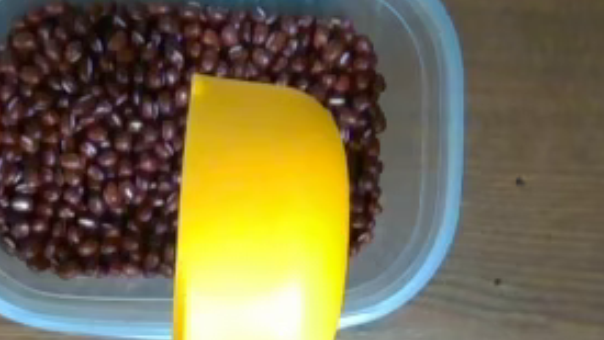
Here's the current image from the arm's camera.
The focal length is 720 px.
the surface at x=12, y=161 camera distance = 21.8 cm
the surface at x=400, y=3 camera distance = 22.6 cm
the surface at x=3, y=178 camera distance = 21.6 cm
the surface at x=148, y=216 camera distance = 23.7 cm
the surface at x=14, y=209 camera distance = 22.0 cm
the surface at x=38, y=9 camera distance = 22.0 cm
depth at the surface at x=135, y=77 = 23.3 cm
